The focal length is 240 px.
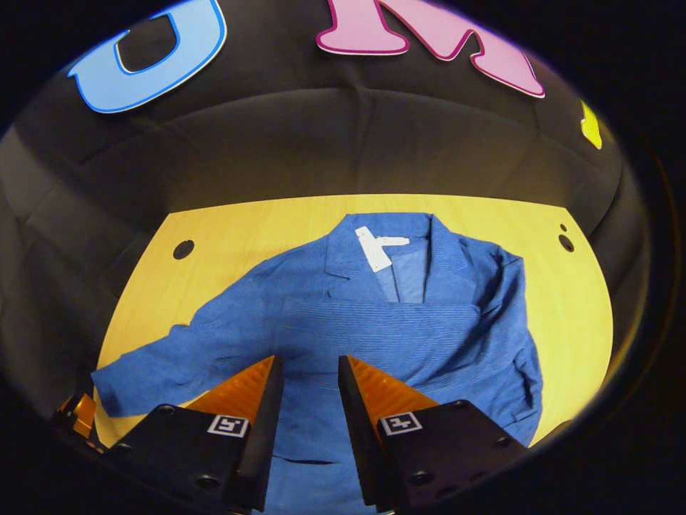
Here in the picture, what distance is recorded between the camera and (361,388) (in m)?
0.098

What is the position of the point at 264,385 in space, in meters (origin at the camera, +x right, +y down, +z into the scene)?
(-0.038, 0.075, 0.096)

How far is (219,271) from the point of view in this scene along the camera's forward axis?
36.0 cm

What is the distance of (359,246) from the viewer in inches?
14.76

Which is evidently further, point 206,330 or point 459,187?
point 459,187

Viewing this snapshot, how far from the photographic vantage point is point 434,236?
364mm

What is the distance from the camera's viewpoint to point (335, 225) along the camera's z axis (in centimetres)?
41.6

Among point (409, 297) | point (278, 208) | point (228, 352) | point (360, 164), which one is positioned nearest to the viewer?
point (228, 352)

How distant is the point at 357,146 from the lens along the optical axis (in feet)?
1.144

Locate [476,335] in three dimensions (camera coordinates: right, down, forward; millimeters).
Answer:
(188, 116, 261)

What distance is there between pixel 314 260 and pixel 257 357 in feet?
0.616

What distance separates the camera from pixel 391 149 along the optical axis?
1.152ft

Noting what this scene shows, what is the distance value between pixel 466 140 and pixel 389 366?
16.60 inches

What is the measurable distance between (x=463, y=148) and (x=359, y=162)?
20.1 cm

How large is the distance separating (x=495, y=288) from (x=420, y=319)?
0.135 meters

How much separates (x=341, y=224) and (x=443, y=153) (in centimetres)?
24.6

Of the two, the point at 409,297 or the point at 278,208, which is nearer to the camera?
the point at 409,297

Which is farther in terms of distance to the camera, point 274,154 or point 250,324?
point 274,154

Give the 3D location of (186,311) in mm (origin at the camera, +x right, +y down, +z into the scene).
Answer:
(-257, 103, 309)

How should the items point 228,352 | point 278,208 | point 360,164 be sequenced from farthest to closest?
1. point 278,208
2. point 360,164
3. point 228,352

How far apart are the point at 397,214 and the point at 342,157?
151 millimetres

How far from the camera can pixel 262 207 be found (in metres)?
0.463

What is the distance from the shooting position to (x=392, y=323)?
0.949 ft
